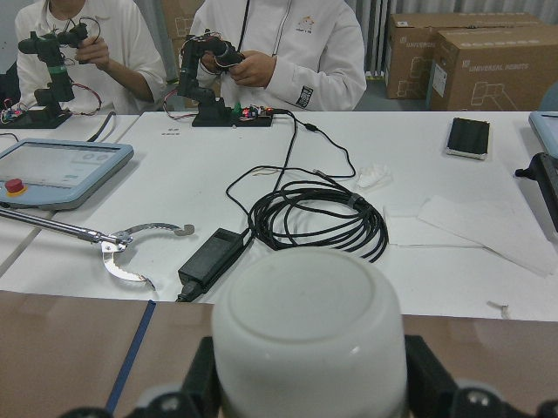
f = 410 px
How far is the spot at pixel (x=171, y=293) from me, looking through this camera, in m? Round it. ~0.58 metres
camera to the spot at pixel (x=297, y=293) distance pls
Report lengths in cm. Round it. ~12 centimetres
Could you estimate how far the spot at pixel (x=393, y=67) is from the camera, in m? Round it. ~2.70 metres
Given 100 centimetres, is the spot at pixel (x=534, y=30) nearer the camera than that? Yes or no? no
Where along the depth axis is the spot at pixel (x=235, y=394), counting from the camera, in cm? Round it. ~12 centimetres
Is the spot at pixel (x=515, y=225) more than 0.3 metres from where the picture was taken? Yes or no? yes
